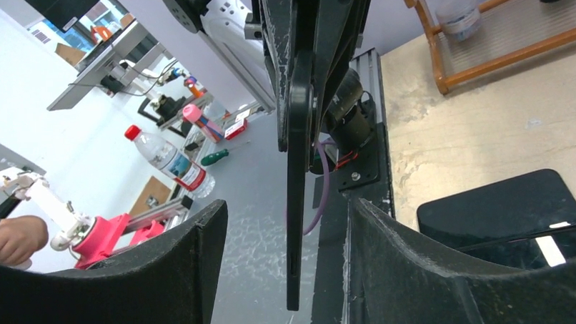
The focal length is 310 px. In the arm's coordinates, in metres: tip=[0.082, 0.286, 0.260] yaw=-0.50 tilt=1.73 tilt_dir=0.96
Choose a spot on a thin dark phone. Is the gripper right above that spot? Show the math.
Thin dark phone: at (524, 206)
Where the gripper would land: below the image
Error right in the image ≈ 0.121 m
Error up in the image ≈ 0.110 m
Image right, in the arm's axes = (cos(yaw), sin(yaw)) = (cos(-0.50), sin(-0.50)) = (0.878, -0.479)
Image up, in the arm's axes = (-sin(yaw), cos(yaw)) = (0.479, 0.878)
Move = error right × image right + error up × image up = 0.121 × (0.878, -0.479) + 0.110 × (0.479, 0.878) = (0.159, 0.039) m
Target = tip + move = (0.082, 0.286) + (0.159, 0.039) = (0.241, 0.325) m
Distance to move = √(0.159² + 0.039²) = 0.164 m
Lined up (within 0.02 m)? 0.164 ≥ 0.02, so no
